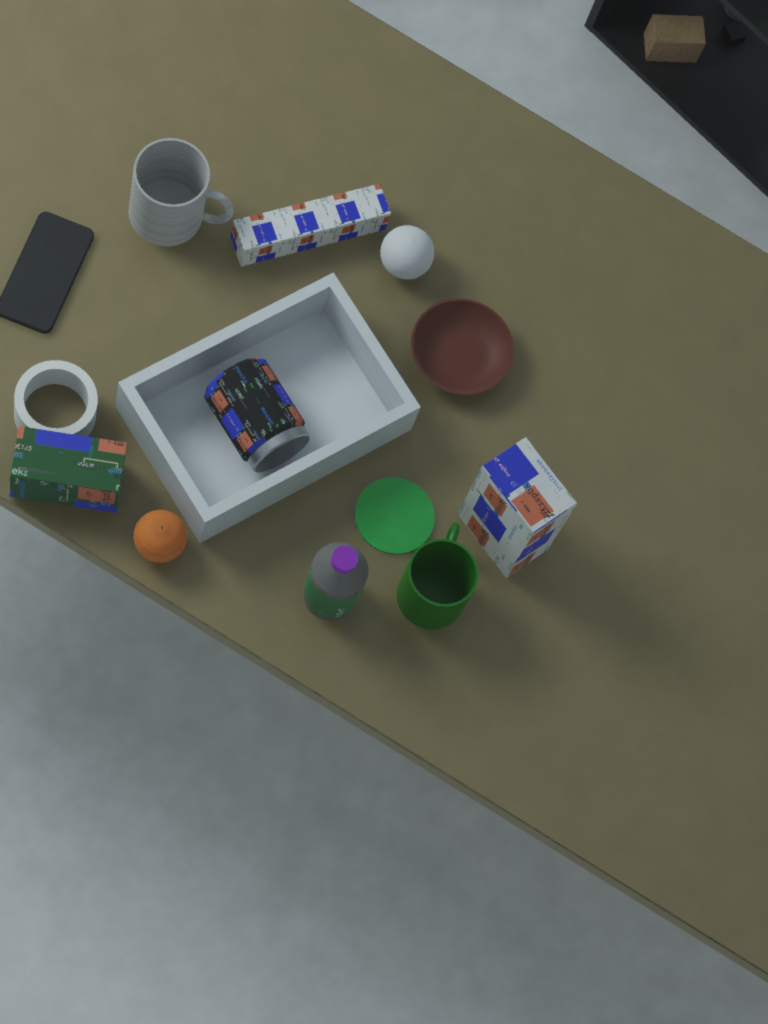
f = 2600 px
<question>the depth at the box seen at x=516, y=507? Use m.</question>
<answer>2.98 metres.</answer>
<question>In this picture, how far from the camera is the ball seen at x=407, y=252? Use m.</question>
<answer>3.18 metres.</answer>
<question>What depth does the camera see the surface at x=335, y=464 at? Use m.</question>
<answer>3.11 metres.</answer>
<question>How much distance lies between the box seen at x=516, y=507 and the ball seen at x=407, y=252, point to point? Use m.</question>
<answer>0.39 metres.</answer>
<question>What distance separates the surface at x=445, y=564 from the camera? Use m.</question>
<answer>3.10 metres.</answer>
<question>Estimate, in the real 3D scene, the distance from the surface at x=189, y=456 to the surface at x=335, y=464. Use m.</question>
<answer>0.18 metres.</answer>
